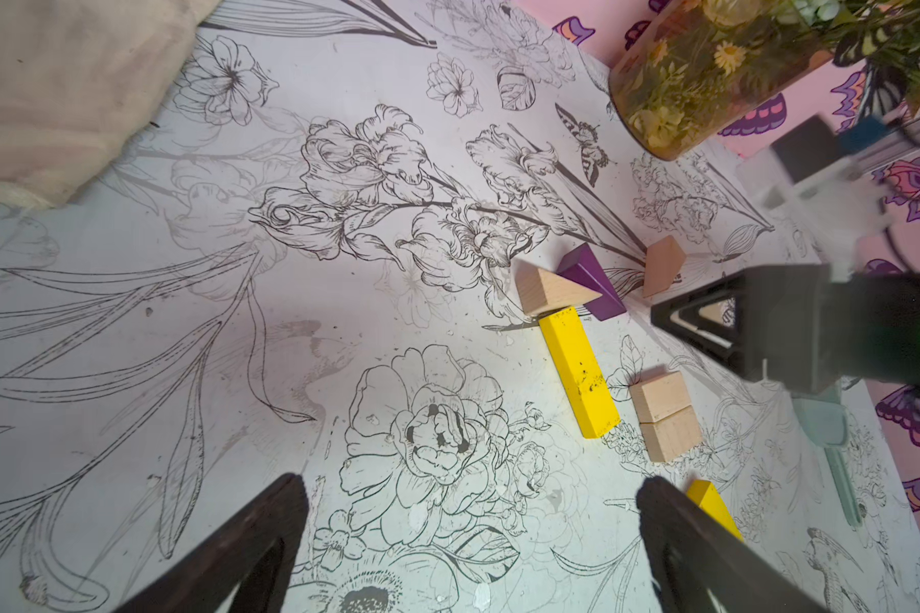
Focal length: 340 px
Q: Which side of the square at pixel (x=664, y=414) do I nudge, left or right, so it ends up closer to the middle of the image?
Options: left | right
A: right
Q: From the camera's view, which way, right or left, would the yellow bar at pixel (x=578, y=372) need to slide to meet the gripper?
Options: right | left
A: left
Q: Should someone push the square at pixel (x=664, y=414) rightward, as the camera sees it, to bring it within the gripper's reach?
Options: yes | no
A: no
